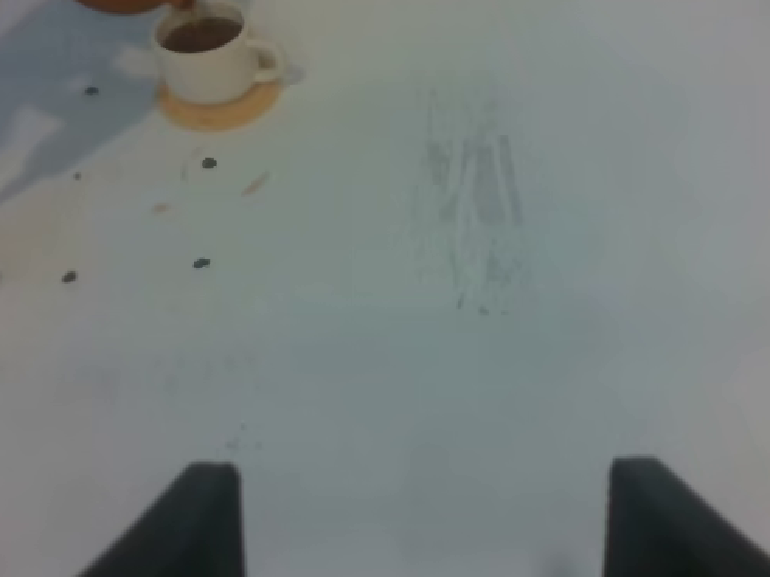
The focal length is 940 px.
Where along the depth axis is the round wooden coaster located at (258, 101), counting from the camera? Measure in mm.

547

